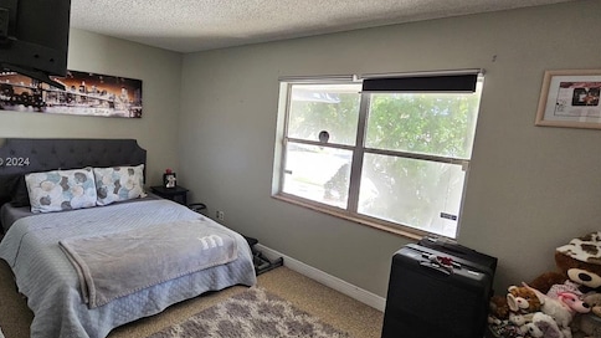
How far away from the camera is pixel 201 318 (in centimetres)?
229

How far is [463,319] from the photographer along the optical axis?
181 centimetres

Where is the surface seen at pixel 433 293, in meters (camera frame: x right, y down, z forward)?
(0.72, 0.69, 1.89)

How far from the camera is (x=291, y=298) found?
2720mm

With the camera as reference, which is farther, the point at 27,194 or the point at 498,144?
the point at 27,194

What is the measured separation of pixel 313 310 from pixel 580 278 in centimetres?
163

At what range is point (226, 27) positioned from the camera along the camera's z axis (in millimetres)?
2803

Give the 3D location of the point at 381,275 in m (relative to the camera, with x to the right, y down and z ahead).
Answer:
(0.63, 0.85, 2.69)

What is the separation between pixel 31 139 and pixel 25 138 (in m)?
0.06

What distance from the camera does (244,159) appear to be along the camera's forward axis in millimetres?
3532

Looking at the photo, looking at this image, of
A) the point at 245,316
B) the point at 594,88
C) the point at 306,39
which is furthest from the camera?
the point at 306,39

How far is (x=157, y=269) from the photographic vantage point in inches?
85.2

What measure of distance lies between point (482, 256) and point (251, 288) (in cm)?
175

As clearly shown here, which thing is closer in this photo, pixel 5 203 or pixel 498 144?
pixel 498 144

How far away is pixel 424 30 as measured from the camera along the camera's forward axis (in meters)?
2.39

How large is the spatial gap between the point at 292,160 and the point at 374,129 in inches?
36.6

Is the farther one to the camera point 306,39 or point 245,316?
point 306,39

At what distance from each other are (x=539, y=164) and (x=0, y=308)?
3.63 meters

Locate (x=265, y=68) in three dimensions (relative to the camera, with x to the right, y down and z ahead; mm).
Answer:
(-375, -1026, 3282)

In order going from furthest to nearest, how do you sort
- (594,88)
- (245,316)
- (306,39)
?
(306,39), (245,316), (594,88)

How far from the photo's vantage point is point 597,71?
1863 millimetres

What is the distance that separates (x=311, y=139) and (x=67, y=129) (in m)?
2.60

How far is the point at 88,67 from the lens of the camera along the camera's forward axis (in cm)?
325
